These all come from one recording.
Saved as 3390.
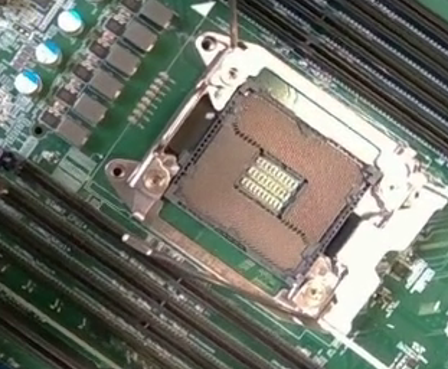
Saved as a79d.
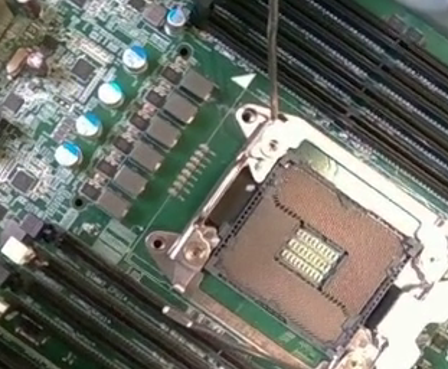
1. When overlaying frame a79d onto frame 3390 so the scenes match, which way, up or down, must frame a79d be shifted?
up
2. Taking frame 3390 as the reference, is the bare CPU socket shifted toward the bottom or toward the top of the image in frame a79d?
toward the bottom
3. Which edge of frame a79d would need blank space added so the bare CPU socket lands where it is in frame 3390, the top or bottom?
bottom
